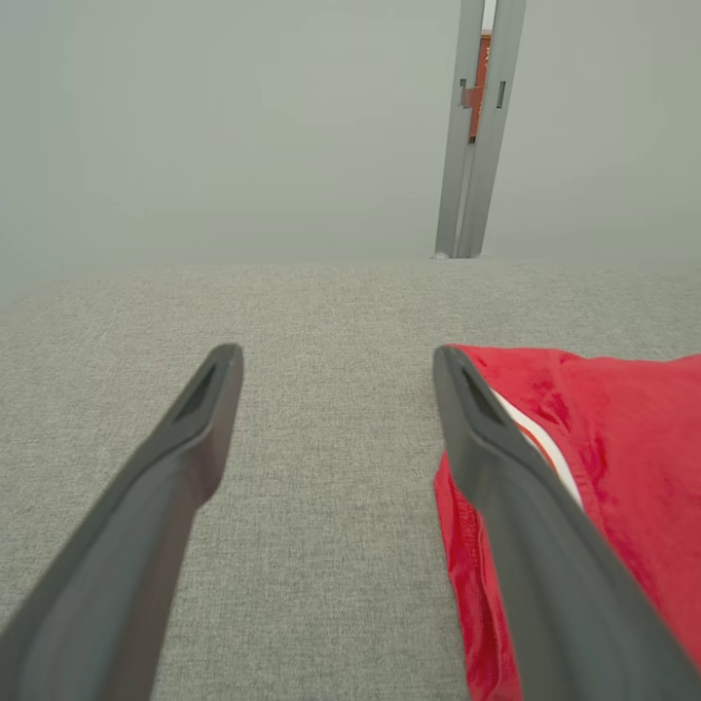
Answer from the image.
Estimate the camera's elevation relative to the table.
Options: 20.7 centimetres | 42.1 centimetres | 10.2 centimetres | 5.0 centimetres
20.7 centimetres
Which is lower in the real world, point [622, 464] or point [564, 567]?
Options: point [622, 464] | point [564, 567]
point [622, 464]
